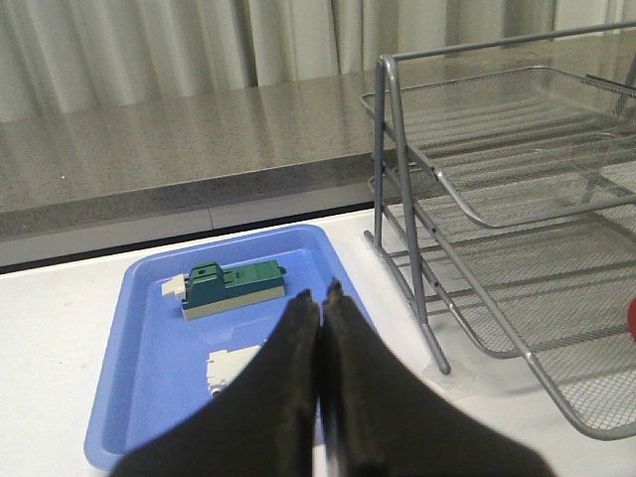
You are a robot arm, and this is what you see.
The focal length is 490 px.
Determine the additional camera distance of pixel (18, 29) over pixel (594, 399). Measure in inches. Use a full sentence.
The range offset of pixel (18, 29) beyond pixel (594, 399) is 29.4 in.
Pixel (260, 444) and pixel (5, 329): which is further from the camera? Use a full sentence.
Ranking pixel (260, 444) and pixel (5, 329) by depth, the farther comes out as pixel (5, 329).
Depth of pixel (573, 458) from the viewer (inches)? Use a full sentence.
From the viewpoint of this photo, pixel (573, 458) is 14.5 in away.
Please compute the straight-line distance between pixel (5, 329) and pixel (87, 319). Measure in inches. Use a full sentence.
The direct distance between pixel (5, 329) and pixel (87, 319) works out to 4.0 in.
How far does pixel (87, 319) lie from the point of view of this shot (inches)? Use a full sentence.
Pixel (87, 319) has a depth from the camera of 23.6 in.
